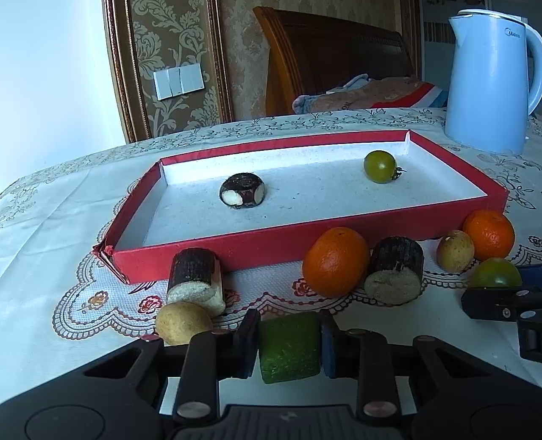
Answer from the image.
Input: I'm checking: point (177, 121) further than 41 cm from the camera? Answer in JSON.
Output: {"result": true}
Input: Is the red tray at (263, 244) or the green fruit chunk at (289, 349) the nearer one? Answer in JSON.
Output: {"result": "green fruit chunk"}
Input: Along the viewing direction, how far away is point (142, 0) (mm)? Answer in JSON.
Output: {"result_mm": 697}
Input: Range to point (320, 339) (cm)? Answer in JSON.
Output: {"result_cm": 12.2}
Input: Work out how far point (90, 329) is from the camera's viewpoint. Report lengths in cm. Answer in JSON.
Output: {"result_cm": 18.0}
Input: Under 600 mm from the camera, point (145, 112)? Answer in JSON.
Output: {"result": false}
